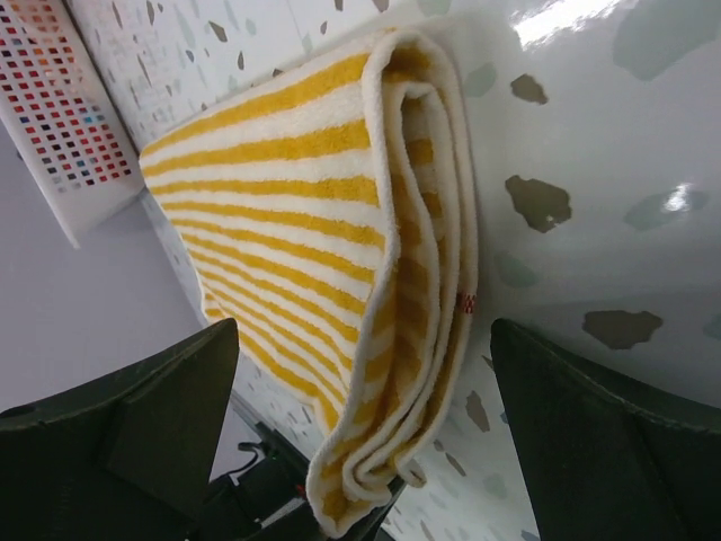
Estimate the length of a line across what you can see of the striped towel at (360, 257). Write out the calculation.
Real size ≈ 13.7 cm
Endpoints: (276, 78), (438, 423)
Apparent size = √((438 - 276)² + (423 - 78)²) = 381 px
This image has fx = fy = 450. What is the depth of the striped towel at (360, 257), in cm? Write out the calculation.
Depth = focal length · real size / apparent size = 450 · 13.7 / 381 = 16.2 cm
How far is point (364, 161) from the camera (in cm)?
13.0
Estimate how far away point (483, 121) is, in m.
0.12
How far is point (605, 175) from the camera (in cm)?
10.0
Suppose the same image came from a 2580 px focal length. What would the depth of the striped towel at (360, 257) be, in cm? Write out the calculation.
Depth = focal length · real size / apparent size = 2580 · 13.7 / 381 = 92.8 cm
